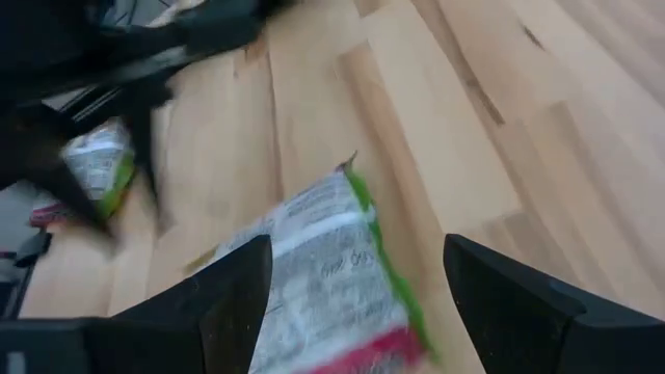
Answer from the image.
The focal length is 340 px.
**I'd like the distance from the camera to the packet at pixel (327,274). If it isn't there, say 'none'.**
About 167 mm from the camera.

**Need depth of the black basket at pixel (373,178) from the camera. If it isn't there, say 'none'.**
none

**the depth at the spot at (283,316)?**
The camera is 169 mm from the spot at (283,316).

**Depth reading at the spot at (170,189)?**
Maybe 317 mm.

